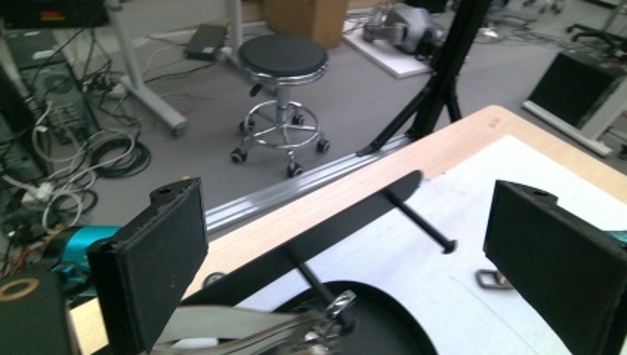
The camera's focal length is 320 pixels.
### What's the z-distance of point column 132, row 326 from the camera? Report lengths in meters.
0.06 metres

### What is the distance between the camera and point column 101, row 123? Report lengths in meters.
1.40 metres

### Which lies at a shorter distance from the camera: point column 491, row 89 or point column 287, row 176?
Point column 287, row 176

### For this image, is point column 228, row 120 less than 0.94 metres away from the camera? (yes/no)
No

